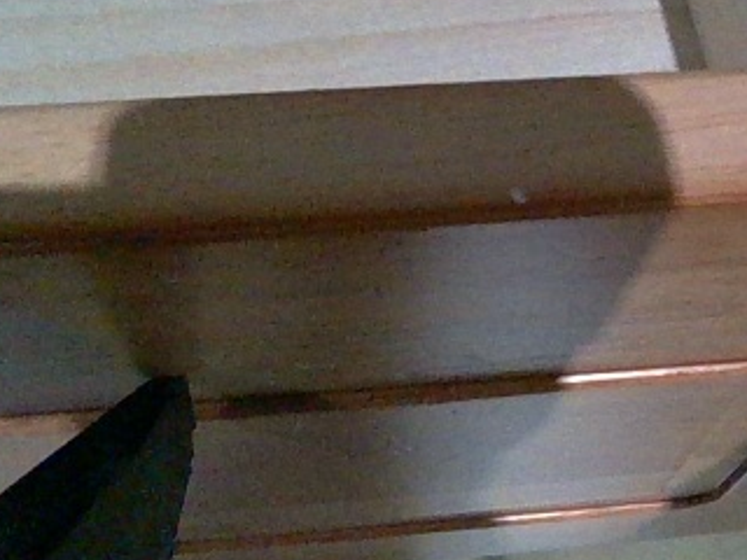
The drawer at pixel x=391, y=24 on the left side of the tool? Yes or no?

yes

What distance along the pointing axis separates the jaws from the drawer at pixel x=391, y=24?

14.1 centimetres

